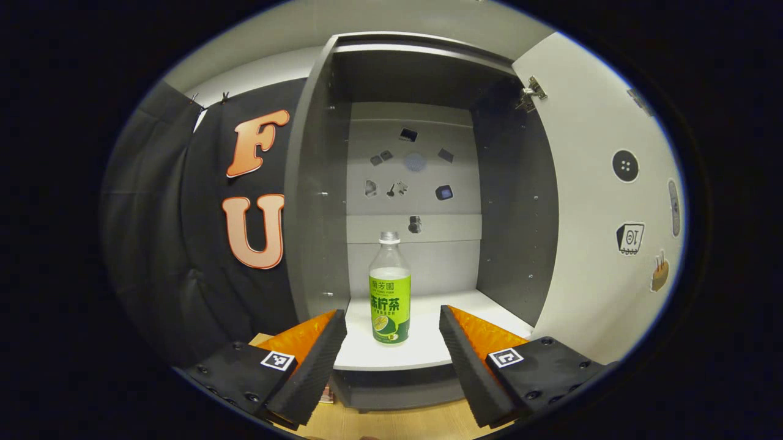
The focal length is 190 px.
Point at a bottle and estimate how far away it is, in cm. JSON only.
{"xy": [389, 269], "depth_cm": 25.2}
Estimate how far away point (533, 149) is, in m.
0.27
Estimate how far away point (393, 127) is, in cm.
48.6
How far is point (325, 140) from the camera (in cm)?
26.3
